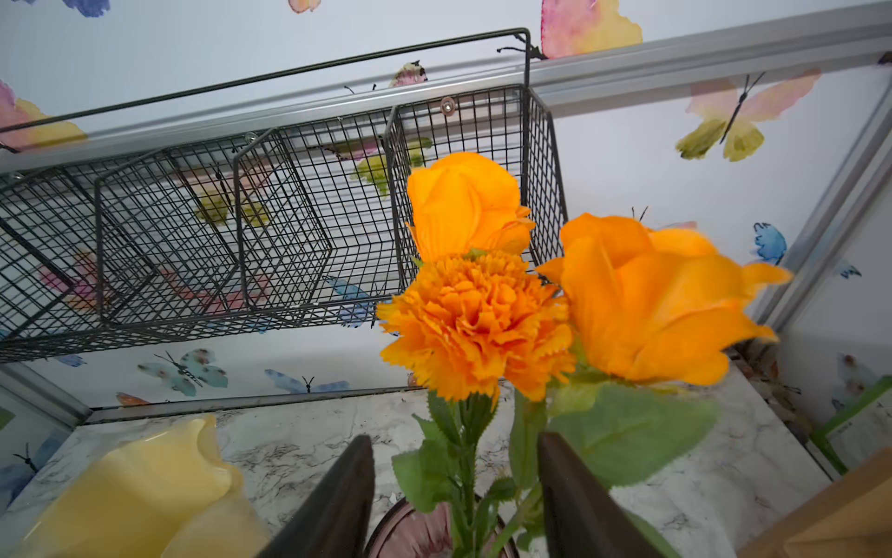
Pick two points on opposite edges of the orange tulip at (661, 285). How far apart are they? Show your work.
Real size ≈ 4.8 cm
Opposite edges: (636, 381), (676, 229)
Apparent size = √((676 − 636)² + (381 − 229)²) = 157 px
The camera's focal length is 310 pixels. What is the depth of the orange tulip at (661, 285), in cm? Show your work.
Distance from the camera = focal length × real size / apparent size = 310 × 4.8 / 157 = 9.5 cm
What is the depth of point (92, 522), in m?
0.218
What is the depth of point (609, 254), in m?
0.100
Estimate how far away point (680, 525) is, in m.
0.345
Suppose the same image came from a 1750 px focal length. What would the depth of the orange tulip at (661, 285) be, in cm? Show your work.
Distance from the camera = focal length × real size / apparent size = 1750 × 4.8 / 157 = 53.5 cm
